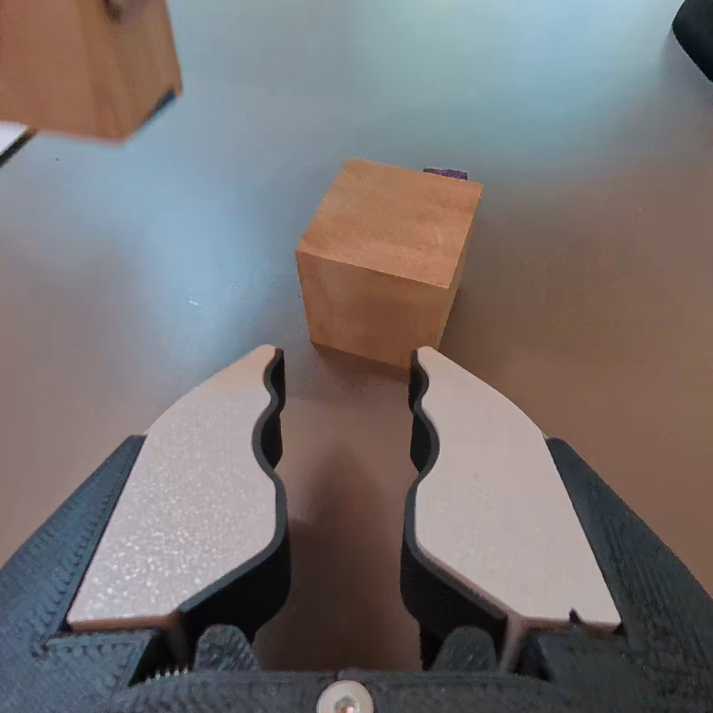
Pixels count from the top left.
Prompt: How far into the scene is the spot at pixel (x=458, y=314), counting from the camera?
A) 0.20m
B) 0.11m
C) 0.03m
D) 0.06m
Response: A

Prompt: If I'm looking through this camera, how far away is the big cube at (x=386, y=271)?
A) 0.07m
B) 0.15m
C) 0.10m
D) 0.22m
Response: B

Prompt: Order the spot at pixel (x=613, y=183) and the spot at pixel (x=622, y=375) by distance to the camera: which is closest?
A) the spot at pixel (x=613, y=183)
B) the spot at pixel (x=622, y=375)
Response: B

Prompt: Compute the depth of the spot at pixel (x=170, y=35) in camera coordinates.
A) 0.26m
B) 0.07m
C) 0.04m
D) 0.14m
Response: D

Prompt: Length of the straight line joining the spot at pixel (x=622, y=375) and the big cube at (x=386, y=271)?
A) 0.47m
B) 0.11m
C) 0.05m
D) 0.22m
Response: B

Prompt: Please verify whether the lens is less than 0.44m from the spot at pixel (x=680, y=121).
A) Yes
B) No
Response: A

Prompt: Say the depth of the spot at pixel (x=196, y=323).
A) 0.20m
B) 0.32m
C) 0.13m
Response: A

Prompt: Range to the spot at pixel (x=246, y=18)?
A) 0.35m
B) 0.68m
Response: A

